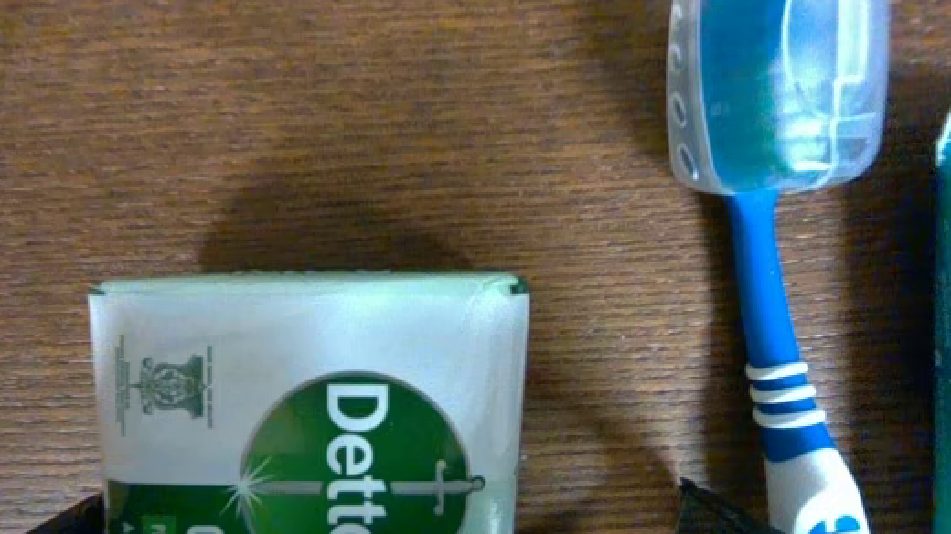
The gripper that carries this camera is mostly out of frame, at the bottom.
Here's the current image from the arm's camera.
Tell me if the blue toothbrush at (778, 57) is further right than the fingers.
A) No B) Yes
B)
In the wrist cam view, is the blue toothbrush at (778, 57) up or down from where the gripper points, and by how much?
A) 6.9 cm up B) 6.9 cm down
A)
